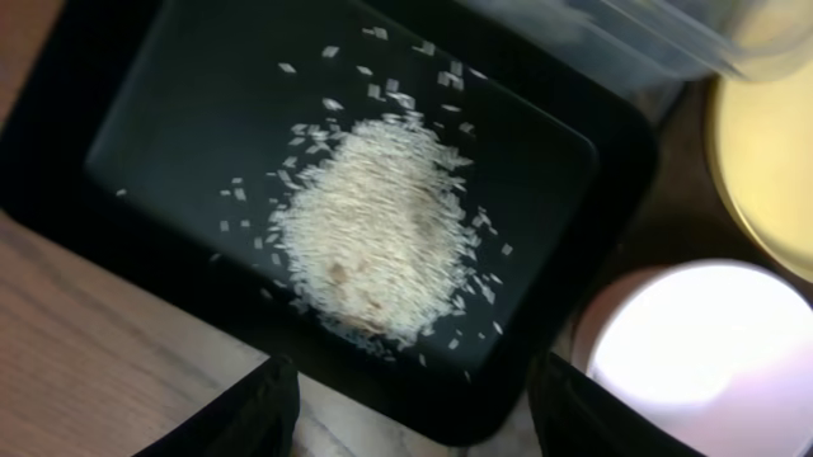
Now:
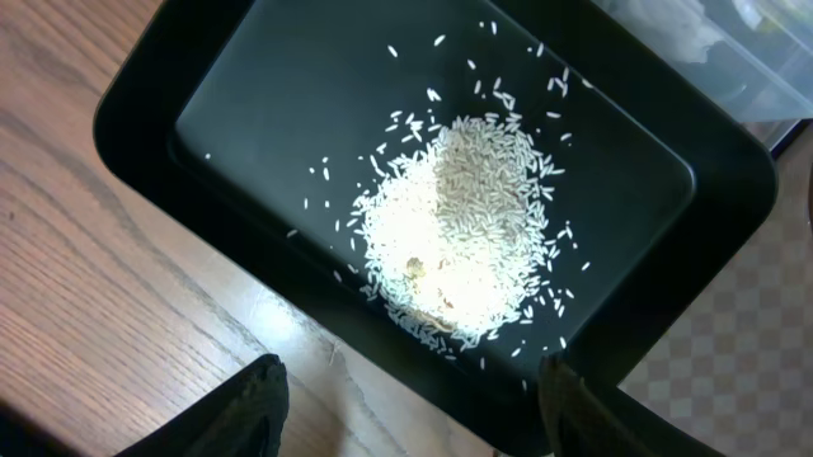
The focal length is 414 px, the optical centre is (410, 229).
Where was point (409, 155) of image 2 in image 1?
[317, 165]
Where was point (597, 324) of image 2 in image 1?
[527, 305]
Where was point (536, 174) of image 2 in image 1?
[446, 168]
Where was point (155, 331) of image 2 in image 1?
[92, 375]
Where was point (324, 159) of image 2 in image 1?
[235, 180]
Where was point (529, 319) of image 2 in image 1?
[461, 310]
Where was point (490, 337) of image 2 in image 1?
[426, 332]
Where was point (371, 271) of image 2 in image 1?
[298, 283]
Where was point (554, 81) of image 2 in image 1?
[448, 77]
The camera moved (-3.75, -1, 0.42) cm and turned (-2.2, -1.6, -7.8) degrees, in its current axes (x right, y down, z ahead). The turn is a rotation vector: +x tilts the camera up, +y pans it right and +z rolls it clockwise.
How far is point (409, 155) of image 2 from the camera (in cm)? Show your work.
Match in image 1: (317, 165)
Lens distortion: small
With the camera's turn undone = (317, 165) rotated by (2.2, 1.6, 7.8) degrees = (339, 138)
Shift in x = 339 - 409 = -70 px
Pixels from centre = 339 - 410 = -71 px
Depth = (focal length × move right - pixels from centre × move ahead) / shift = (414 × (-3.75) - (-71) × 0.42) / (-70) = (-1552.5 - (-29.82)) / (-70) = -1522.68 / (-70) = 21.8 cm
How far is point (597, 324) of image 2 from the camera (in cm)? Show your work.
Match in image 1: (527, 305)
Lens distortion: small
With the camera's turn undone = (527, 305) rotated by (2.2, 1.6, 7.8) degrees = (528, 305)
Shift in x = 528 - 597 = -69 px
Pixels from centre = 528 - 410 = 118 px
Depth = (focal length × move right - pixels from centre × move ahead) / shift = (414 × (-3.75) - 118 × 0.42) / (-69) = (-1552.5 - 49.56) / (-69) = -1602.06 / (-69) = 23.2 cm
